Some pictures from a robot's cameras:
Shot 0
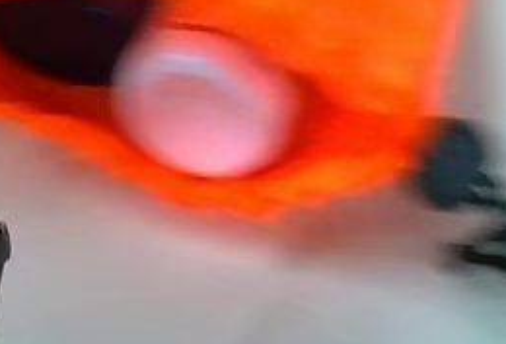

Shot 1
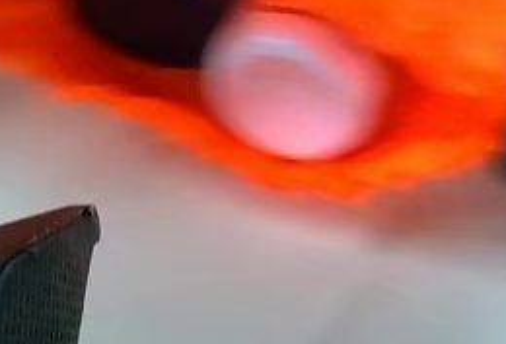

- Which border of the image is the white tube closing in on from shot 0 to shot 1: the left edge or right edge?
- Right edge.
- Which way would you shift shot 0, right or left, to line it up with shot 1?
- Right.
